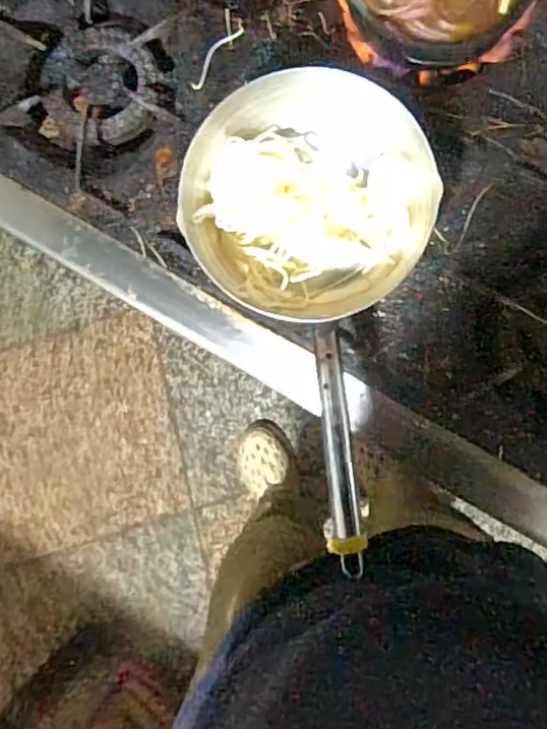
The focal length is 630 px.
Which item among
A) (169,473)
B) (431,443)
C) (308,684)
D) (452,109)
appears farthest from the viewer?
(169,473)

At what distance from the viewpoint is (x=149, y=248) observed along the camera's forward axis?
673mm

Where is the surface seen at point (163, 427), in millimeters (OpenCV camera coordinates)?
(-235, 124, 1461)

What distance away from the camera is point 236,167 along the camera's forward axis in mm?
613

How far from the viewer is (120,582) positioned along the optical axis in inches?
59.00

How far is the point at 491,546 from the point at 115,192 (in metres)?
0.507

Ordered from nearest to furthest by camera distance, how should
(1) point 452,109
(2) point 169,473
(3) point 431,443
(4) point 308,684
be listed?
1. (4) point 308,684
2. (1) point 452,109
3. (3) point 431,443
4. (2) point 169,473

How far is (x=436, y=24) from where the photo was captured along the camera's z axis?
1.804ft

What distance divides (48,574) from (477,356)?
1215mm

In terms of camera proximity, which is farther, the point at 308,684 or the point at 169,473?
the point at 169,473

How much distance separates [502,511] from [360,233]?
0.321 metres

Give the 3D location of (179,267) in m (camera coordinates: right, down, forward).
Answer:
(-0.099, -0.108, 0.678)

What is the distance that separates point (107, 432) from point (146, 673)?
19.50 inches

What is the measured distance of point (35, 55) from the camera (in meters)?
0.692

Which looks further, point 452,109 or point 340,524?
point 452,109

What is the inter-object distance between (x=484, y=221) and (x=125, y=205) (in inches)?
15.18

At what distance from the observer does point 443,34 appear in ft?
1.803

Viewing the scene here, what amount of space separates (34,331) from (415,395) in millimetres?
1080

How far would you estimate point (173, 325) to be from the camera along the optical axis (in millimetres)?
691

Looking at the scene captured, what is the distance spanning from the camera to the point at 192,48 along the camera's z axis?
2.220 feet

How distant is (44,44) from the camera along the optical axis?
691 millimetres

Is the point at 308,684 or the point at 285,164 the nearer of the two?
the point at 308,684

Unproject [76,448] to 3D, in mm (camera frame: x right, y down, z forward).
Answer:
(-426, 169, 1498)
